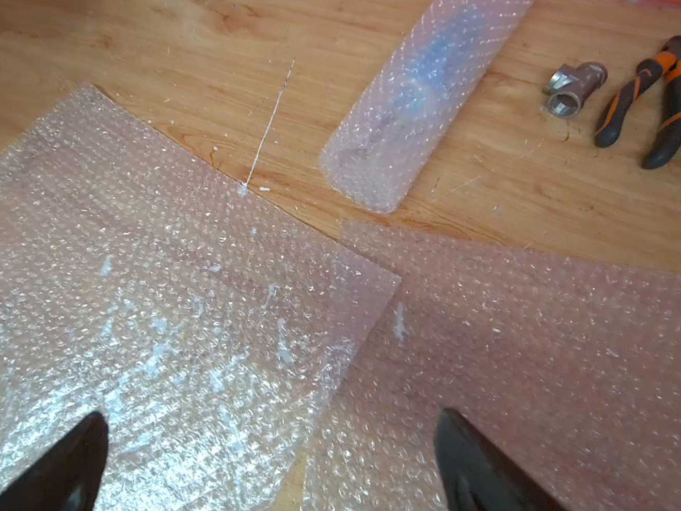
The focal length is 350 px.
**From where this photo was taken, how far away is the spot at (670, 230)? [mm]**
331 mm.

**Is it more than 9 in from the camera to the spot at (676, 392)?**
Yes.

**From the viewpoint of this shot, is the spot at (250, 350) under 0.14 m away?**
No.

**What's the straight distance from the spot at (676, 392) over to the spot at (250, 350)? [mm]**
284 mm.

